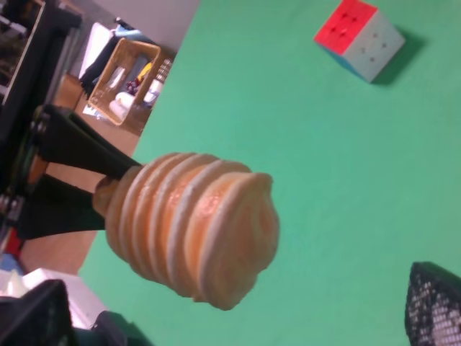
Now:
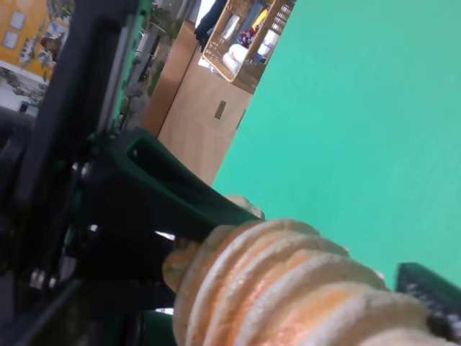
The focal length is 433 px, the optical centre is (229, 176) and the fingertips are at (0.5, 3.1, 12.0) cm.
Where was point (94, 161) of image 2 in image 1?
[46, 119]
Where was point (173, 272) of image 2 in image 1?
[101, 200]
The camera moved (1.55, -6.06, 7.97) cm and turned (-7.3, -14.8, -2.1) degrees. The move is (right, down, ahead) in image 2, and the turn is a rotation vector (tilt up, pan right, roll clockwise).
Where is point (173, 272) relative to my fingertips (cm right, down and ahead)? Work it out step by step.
Same point in image 1: (101, 200)
Lens distortion: small
Without the rotation = (101, 200) rotated by (7.3, 14.8, 2.1) degrees = (217, 142)
Disparity in y = 142 - 272 = -130 px
Pixels from centre = 142 - 176 = -34 px
Depth = (focal length × move down - pixels from centre × move ahead) / disparity = (433 × (-6.06) - (-34) × 7.97) / (-130) = (-2623.98 - (-270.98)) / (-130) = -2353 / (-130) = 18.1 cm
Right of the camera = (x - centre x) × depth / focal length = (173 - 229) × 18.1 / 433 = -2.3 cm
Down from the camera = (y - centre y) × depth / focal length = (272 - 176) × 18.1 / 433 = 4.0 cm
Offset = (right, down, depth) - fingertips = (-2.3, 4.0, 18.1) - (0.5, 3.1, 12.0) = (-2.8, 0.9, 6.1) cm
Is that point where the fingertips would close? no
